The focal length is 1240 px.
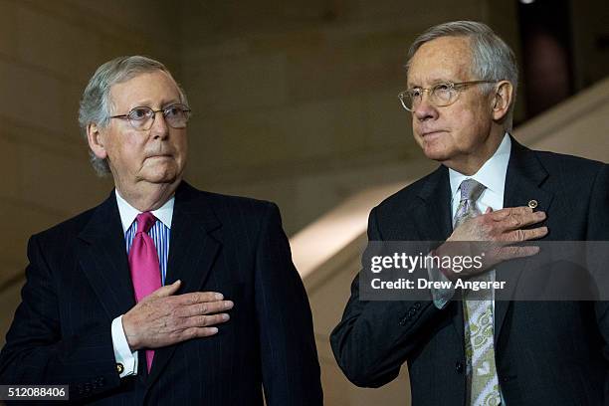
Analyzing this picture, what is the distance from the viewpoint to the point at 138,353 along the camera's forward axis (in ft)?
11.5

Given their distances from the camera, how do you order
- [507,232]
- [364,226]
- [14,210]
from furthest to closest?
[14,210] > [364,226] > [507,232]

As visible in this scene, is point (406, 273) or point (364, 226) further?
point (364, 226)

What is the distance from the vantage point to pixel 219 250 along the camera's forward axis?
3.64 metres

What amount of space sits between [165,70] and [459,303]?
3.80ft

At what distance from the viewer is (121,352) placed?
3504mm

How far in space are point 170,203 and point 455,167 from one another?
87cm

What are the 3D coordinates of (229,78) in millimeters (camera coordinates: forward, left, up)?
(9617, 582, 968)

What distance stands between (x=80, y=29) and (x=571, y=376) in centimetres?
592

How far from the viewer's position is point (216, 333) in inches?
137

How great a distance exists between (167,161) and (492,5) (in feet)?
19.9

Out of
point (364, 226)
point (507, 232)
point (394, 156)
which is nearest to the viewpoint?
point (507, 232)

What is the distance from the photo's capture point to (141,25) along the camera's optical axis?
30.3 ft

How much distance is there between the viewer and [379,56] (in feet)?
30.5

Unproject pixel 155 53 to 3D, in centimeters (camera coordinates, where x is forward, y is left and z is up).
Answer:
(941, 113, 114)

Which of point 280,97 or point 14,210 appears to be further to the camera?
point 280,97

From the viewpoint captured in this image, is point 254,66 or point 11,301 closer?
point 11,301

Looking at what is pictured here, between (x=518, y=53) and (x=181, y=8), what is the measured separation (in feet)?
8.87

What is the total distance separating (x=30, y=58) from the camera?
789cm

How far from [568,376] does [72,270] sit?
1.48 metres

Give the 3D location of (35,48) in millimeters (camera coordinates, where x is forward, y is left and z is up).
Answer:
(7961, 1727, 993)

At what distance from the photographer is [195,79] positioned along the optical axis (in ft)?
31.8

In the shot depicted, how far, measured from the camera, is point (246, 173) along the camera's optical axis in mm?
9492
